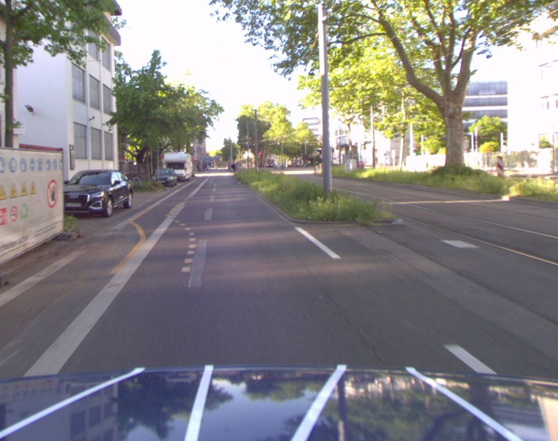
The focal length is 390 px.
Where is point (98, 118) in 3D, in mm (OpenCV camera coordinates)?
(-13266, -7334, 26215)

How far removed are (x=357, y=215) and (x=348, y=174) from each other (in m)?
25.4

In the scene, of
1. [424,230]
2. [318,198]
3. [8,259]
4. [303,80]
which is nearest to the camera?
[8,259]

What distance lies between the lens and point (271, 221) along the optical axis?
11.3 m

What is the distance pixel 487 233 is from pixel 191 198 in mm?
12896

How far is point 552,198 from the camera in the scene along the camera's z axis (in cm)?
1409

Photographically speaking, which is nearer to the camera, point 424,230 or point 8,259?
point 8,259

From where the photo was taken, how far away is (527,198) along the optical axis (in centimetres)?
1524

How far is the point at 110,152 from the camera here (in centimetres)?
2974

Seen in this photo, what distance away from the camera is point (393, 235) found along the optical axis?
9.23 meters

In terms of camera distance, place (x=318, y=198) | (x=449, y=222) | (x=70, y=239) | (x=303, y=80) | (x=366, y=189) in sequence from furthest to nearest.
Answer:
1. (x=303, y=80)
2. (x=366, y=189)
3. (x=318, y=198)
4. (x=449, y=222)
5. (x=70, y=239)

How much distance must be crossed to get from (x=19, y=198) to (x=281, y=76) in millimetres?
18582

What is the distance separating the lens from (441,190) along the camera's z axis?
1985 cm

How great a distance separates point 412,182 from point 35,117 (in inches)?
871

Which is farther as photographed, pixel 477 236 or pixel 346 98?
pixel 346 98

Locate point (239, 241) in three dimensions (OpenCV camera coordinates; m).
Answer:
(-0.92, 0.43, 8.54)

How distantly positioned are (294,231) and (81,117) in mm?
19664

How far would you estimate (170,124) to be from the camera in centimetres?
2381

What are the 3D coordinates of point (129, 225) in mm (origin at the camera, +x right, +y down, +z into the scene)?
(-4438, 160, 11001)

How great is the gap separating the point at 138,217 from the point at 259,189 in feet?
25.3

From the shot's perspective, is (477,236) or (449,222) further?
(449,222)

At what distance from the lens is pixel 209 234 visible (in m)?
9.33

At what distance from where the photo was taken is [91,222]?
11.4 m
